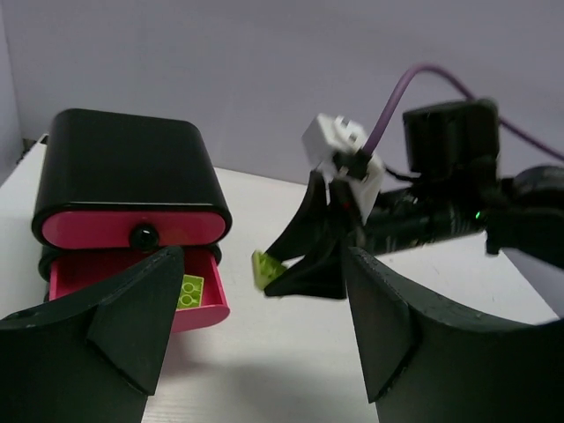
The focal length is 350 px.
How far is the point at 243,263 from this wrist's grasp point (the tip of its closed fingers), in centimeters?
43.7

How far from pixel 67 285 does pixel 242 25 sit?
1.604ft

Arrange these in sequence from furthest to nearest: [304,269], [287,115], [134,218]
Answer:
[287,115]
[134,218]
[304,269]

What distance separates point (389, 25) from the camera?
2.032ft

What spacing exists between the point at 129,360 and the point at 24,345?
0.147ft

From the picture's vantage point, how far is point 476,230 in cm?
29.9

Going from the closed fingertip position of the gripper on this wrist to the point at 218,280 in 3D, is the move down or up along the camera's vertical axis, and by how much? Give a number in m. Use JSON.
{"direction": "down", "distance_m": 0.060}

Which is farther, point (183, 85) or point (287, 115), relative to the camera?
point (287, 115)

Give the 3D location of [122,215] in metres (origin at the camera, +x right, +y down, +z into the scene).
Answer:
(-0.150, 0.001, 0.340)

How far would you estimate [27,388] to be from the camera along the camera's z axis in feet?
0.199

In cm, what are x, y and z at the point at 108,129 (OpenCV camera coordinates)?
(-20.5, -10.5, 42.4)

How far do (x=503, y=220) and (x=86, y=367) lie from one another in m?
0.290

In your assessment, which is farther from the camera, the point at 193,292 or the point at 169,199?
the point at 193,292

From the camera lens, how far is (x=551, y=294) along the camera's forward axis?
81.9cm

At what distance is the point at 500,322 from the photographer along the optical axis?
70 millimetres

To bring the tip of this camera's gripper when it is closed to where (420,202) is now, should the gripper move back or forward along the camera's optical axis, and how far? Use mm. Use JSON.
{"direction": "forward", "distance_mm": 148}

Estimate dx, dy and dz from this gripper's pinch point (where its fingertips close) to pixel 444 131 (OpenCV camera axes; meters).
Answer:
(0.139, -0.082, 0.122)

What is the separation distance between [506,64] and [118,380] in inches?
34.06

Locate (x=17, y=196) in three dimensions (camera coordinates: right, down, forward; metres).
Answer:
(-0.405, -0.030, 0.536)

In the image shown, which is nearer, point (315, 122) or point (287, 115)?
point (315, 122)

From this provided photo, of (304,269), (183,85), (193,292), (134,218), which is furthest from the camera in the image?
(183,85)

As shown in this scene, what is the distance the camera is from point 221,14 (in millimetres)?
575

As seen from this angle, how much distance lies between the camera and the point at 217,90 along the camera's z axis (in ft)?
2.161

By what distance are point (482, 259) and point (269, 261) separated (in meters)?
0.695

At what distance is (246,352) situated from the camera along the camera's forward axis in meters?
0.459

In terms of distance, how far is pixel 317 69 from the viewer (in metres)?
0.655

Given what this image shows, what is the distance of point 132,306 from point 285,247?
0.856ft
